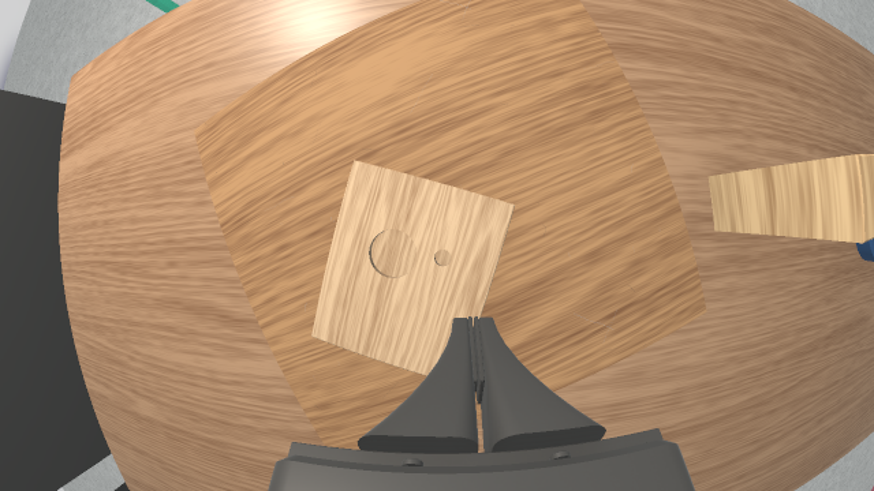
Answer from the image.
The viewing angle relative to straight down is 6°.
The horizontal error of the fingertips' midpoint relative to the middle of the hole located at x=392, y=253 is 4.5 cm.
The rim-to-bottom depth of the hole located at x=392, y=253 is 0.4 cm.
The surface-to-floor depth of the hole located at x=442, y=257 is 0.5 cm.
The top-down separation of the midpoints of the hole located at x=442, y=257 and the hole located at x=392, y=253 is 2.5 cm.
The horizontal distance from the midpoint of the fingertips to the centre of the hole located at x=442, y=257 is 2.4 cm.
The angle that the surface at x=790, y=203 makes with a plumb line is 0°.
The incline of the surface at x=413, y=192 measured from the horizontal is 0°.
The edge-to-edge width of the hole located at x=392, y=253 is 2.5 cm.
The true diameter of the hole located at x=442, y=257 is 0.8 cm.
